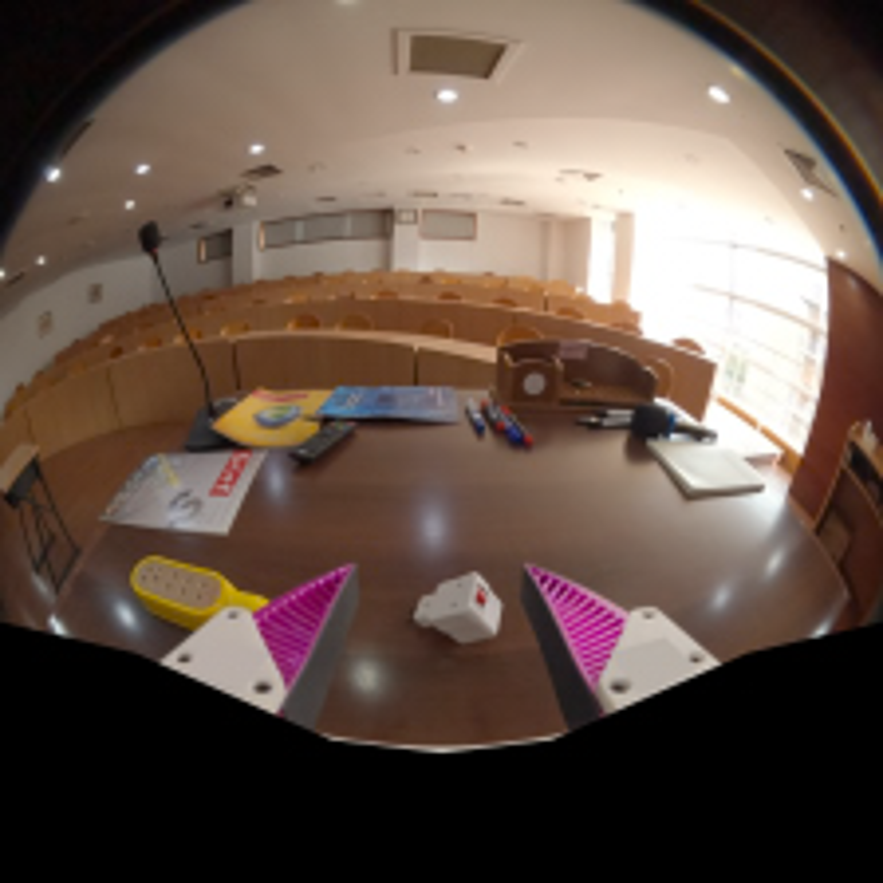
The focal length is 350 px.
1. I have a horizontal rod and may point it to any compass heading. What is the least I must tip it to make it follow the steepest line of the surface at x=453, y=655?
0°.
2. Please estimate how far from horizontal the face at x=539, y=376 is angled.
85°.
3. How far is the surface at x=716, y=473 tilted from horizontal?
1°.
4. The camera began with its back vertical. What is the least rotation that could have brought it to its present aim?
28°.
